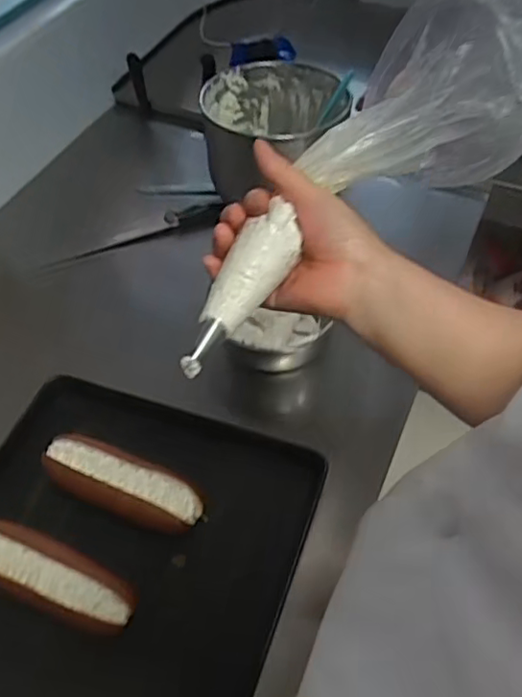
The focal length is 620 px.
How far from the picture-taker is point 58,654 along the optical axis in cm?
60.7

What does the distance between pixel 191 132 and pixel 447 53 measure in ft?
3.763

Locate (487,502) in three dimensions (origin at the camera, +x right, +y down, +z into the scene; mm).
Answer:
(103, 70, 281)

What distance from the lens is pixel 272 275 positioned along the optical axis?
429mm

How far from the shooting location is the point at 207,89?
1047mm

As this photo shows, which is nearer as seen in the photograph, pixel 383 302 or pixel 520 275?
pixel 383 302

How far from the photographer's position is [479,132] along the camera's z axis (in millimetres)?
466

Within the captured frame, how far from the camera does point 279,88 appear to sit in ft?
3.654

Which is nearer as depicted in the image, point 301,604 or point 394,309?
point 394,309

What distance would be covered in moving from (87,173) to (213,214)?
227mm

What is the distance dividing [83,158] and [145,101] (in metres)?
0.476

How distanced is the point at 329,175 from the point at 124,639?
48.5 centimetres

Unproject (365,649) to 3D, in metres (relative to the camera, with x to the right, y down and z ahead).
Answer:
(0.049, 0.142, 0.287)

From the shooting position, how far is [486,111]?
1.494ft

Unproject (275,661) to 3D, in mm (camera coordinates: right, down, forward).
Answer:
(18, 376, 725)

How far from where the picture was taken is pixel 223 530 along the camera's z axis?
718mm

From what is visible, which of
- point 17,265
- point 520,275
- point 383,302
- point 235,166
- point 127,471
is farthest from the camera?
point 520,275

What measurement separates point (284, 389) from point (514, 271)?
0.858 metres

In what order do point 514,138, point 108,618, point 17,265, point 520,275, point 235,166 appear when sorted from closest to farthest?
point 514,138 < point 108,618 < point 235,166 < point 17,265 < point 520,275

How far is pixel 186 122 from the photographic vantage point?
150.6cm

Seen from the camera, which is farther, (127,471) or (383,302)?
(127,471)

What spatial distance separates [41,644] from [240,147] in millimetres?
689

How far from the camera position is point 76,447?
0.748m
